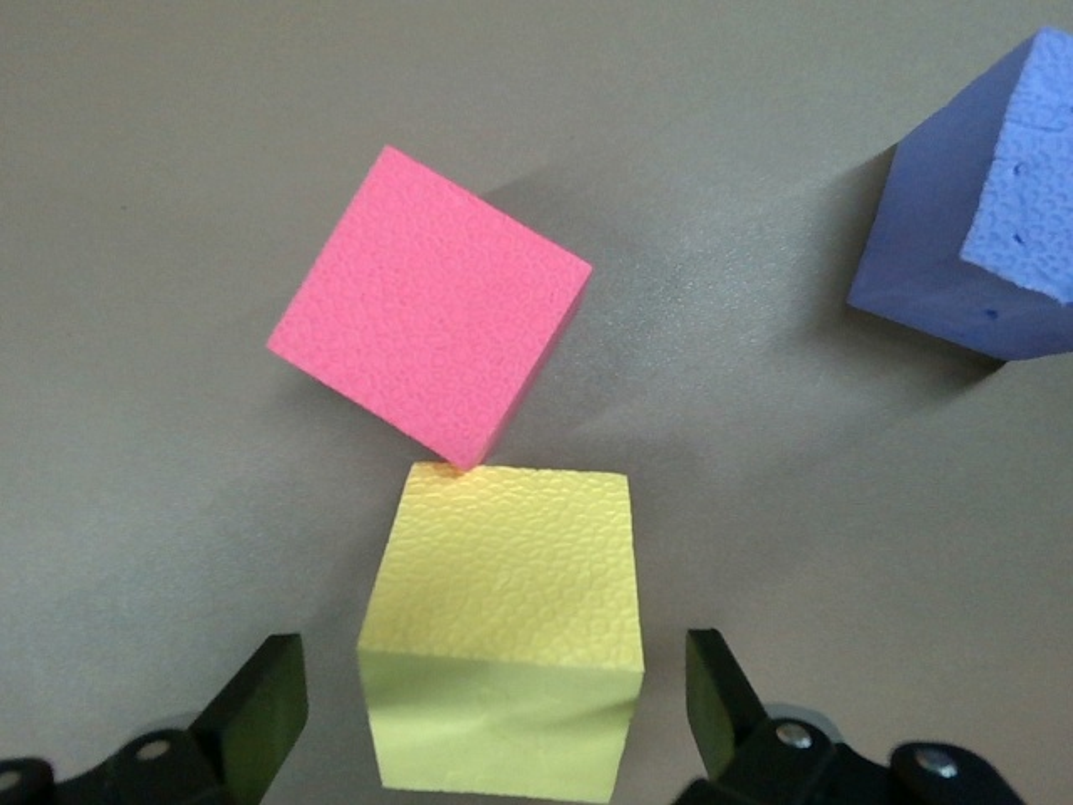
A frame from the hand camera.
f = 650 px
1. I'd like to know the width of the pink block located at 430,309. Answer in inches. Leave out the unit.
2.4
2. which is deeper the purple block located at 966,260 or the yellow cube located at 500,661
purple block
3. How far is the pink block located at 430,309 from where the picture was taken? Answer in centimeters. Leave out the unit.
16.1
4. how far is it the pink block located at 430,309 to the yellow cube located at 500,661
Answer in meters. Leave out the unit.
0.084
